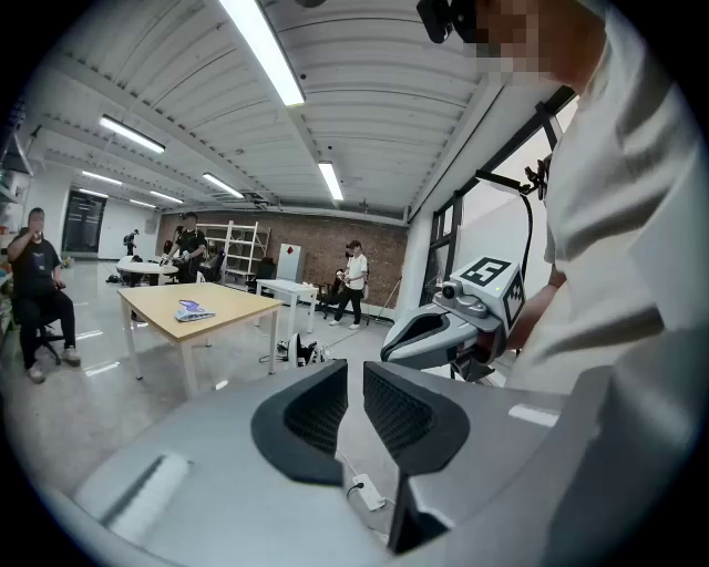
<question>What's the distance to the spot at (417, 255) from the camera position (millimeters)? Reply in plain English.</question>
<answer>The distance between the lens and the spot at (417, 255) is 3245 millimeters.</answer>
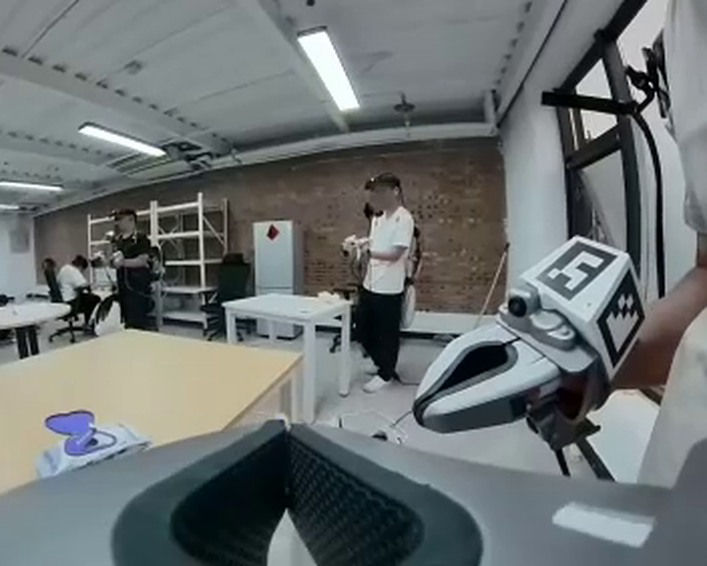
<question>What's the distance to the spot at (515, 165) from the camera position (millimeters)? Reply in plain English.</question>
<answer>The distance between the lens and the spot at (515, 165) is 3290 millimeters.</answer>
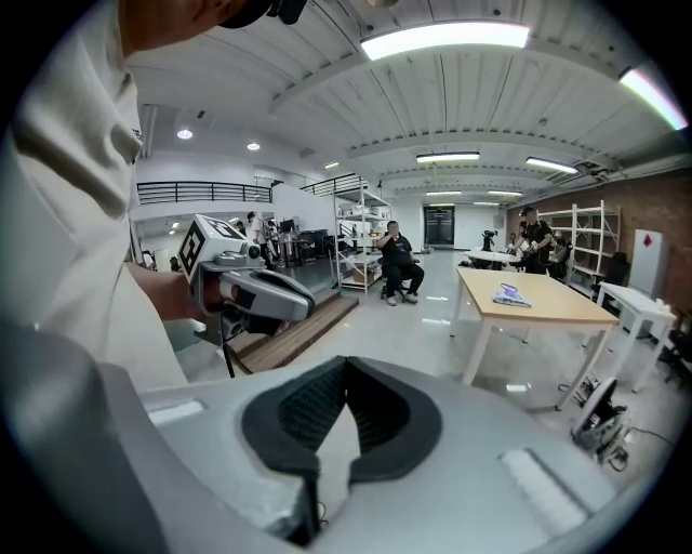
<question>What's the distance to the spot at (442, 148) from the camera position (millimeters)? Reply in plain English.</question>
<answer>The distance between the lens and the spot at (442, 148) is 2743 millimeters.</answer>
